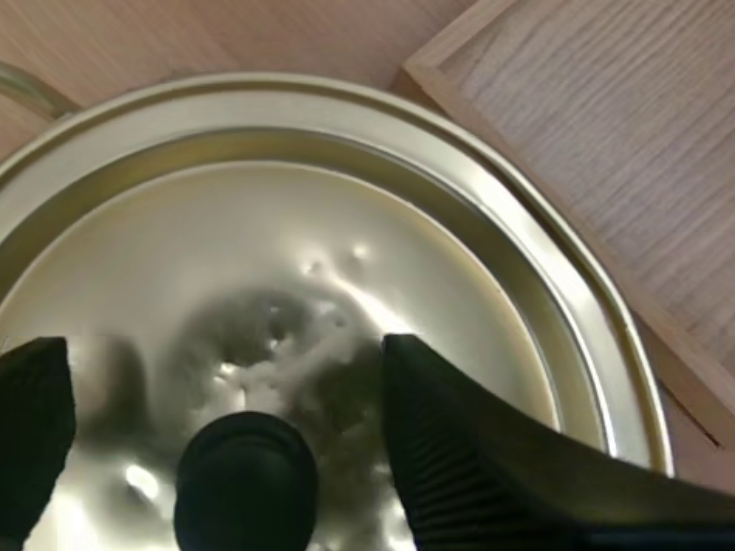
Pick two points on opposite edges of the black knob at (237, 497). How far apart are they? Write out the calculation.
Physical span ≈ 2.3 cm
Edge pixels: (177, 493), (316, 503)
Span in pixels = √((316 − 177)² + (503 − 493)²) = 139 px
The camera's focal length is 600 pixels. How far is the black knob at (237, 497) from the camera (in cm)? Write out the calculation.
Distance from the camera = focal length × physical span / span in pixels = 600 × 2.3 / 139 = 9.9 cm
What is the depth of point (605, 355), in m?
0.13
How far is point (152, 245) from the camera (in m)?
0.13
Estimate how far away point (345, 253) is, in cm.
13.2
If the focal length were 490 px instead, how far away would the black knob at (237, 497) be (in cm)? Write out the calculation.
Distance from the camera = focal length × physical span / span in pixels = 490 × 2.3 / 139 = 8.1 cm
